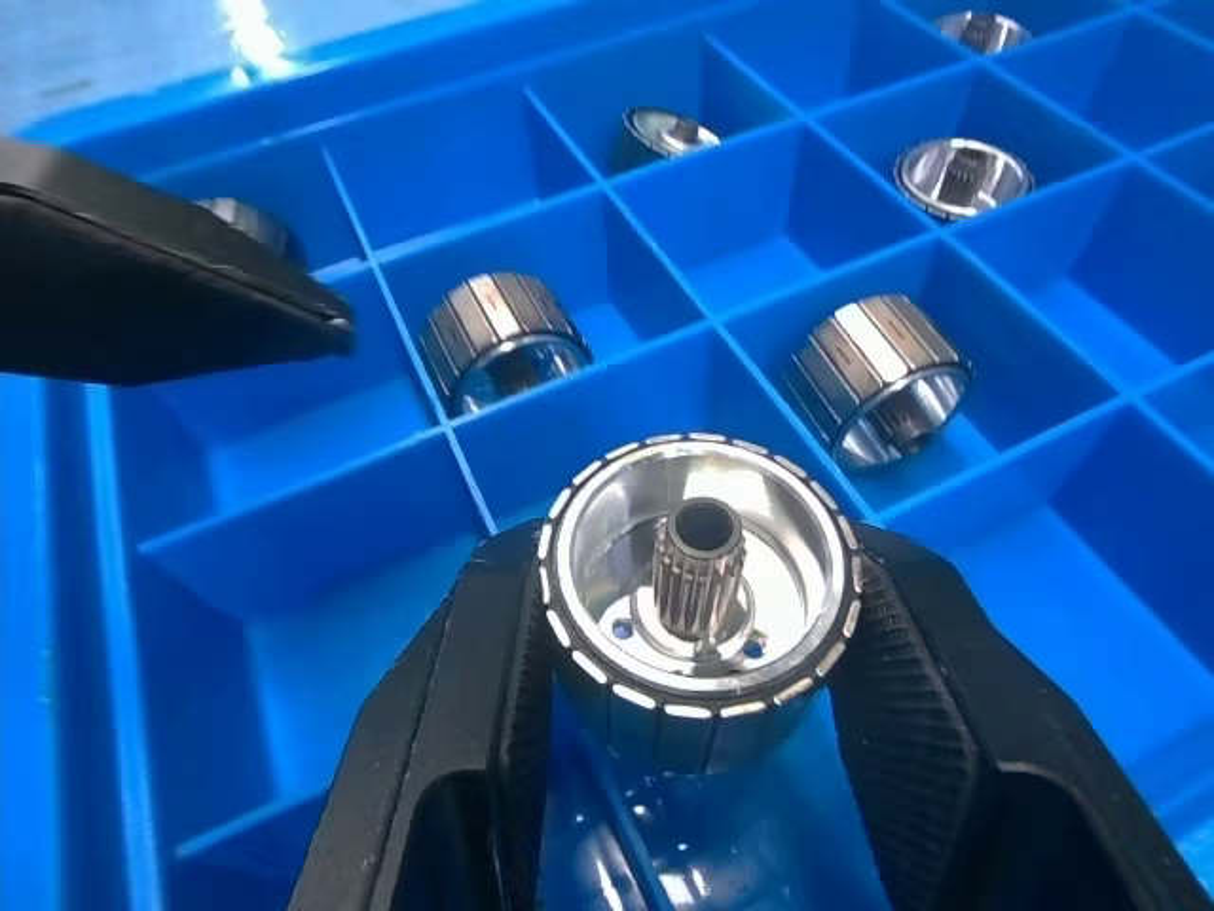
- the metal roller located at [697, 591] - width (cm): 3.4
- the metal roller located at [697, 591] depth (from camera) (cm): 7.9
